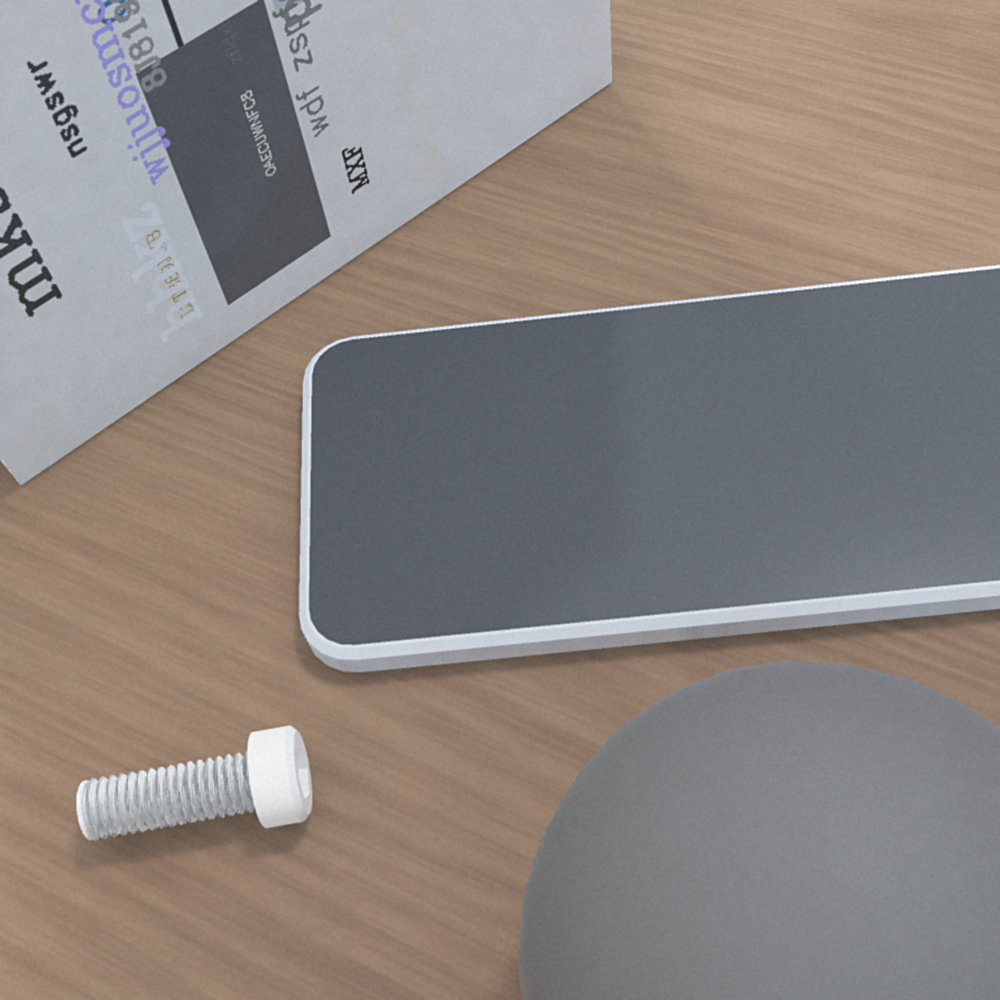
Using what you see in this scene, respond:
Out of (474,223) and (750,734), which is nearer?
(750,734)

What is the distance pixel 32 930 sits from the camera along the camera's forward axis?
219 mm

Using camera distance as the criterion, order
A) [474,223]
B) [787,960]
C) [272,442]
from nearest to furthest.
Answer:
[787,960] → [272,442] → [474,223]

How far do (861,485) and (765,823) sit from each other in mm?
109

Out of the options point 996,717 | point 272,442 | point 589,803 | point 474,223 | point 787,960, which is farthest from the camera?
point 474,223

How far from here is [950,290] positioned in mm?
261

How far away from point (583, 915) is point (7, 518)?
0.522 feet

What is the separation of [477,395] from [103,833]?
0.10 meters

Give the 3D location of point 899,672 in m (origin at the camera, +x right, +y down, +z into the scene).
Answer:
(0.067, 0.029, 0.229)

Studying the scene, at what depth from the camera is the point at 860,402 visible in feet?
0.82

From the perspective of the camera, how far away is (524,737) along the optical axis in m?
0.23

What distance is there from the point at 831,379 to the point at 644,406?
35 millimetres

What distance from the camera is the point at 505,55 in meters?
0.28

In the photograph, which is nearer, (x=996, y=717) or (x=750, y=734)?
(x=750, y=734)

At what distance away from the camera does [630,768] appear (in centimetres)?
15.9

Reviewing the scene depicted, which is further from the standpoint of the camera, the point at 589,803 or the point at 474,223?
the point at 474,223

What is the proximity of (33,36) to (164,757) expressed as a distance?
0.390 ft

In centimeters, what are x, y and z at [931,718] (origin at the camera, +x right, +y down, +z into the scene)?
(4.9, 2.5, 15.5)

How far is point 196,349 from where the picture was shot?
27.5 cm

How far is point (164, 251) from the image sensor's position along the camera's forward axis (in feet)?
0.83

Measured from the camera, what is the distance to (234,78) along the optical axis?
0.24 m

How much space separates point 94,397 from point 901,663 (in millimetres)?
158

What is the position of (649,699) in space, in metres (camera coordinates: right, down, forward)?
(0.025, 0.034, 0.231)
